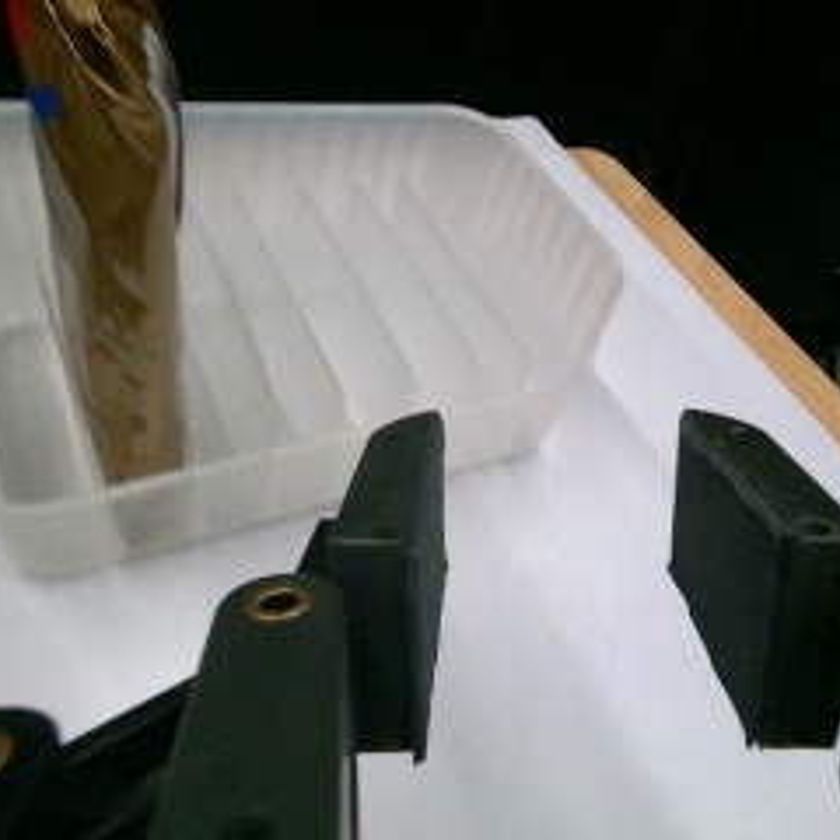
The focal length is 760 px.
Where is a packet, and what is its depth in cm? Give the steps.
Pixel: (113, 264)
Edges: (54, 243), (178, 220)
Apparent size = √((178 - 54)² + (243 - 220)²) = 126 px
Real size ≈ 3.1 cm
Depth = focal length · real size / apparent size = 760 · 3.1 / 126 = 18.7 cm
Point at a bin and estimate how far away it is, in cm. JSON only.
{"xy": [456, 299], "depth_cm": 35.6}
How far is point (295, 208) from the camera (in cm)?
33.7
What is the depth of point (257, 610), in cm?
6.6
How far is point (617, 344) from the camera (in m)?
0.410
